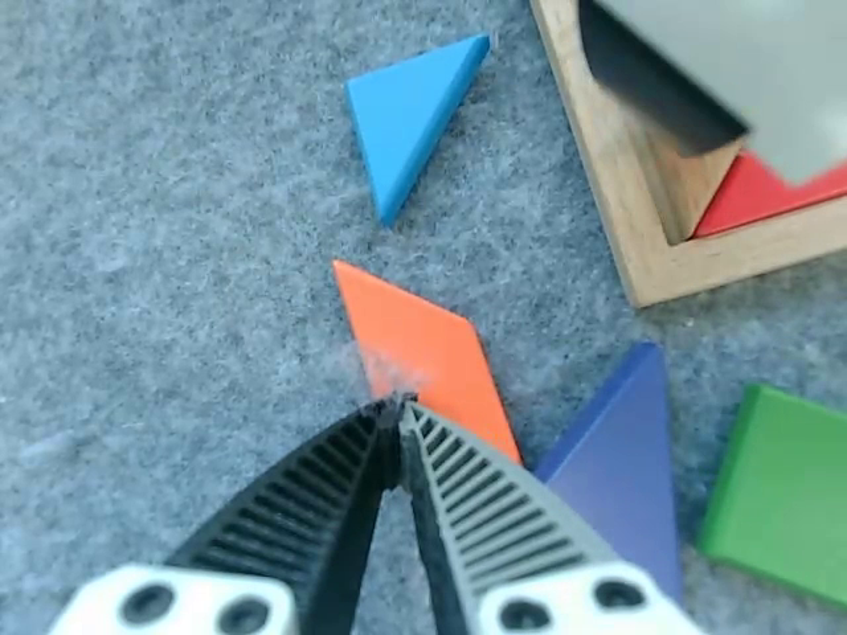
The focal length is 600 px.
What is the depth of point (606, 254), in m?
0.133
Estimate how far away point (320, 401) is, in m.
0.140
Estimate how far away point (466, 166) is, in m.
0.139
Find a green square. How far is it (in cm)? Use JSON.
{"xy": [782, 495], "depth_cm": 11.3}
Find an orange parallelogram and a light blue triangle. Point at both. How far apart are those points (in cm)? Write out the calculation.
Orange parallelogram: at (426, 355), depth ≈ 12.7 cm
Light blue triangle: at (406, 111), depth ≈ 13.3 cm
Gap across the image ≈ 5.4 cm
Depth gap = 13.3 − 12.7 = 0.6 cm
Straight-line distance = √(gap across the image² + depth gap²) = √(5.4² + 0.6²) = 5.4 cm
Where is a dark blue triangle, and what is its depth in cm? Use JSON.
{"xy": [622, 457], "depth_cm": 11.7}
